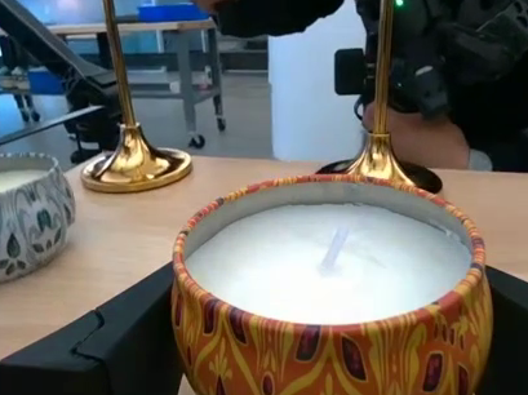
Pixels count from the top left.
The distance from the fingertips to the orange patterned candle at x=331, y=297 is 3.3 cm.
